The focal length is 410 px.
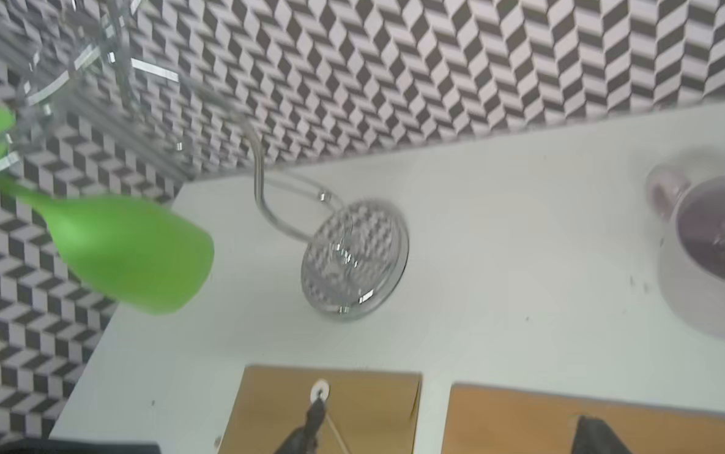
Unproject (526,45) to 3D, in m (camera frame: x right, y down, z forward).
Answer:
(0.180, -0.184, 0.415)

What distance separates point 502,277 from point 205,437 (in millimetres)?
377

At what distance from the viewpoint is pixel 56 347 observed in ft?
2.296

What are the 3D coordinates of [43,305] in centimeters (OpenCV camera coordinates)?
(-46.7, 10.6, 68.6)

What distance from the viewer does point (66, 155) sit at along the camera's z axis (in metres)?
0.715

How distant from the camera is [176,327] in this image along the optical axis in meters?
0.631

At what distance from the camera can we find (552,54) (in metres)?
0.413

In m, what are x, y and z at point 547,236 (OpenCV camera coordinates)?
(0.196, 0.009, 0.407)

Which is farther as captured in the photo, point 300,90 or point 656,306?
point 300,90

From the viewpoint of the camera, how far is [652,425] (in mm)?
292

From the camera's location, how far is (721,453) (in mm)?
263

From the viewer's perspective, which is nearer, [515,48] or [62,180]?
[515,48]

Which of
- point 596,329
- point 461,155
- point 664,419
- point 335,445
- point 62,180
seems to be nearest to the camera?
point 664,419

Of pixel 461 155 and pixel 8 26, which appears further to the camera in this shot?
pixel 8 26

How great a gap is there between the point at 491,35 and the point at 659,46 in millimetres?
166

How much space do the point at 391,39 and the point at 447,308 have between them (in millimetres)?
293

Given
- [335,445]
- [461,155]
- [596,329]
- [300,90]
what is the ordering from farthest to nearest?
1. [300,90]
2. [461,155]
3. [335,445]
4. [596,329]

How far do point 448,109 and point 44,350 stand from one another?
0.680 m

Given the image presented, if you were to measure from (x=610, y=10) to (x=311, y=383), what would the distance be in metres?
0.468

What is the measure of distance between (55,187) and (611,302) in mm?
786

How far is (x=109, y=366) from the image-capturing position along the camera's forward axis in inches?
26.24

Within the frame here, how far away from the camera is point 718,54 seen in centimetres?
34.8

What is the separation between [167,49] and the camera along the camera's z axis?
610mm
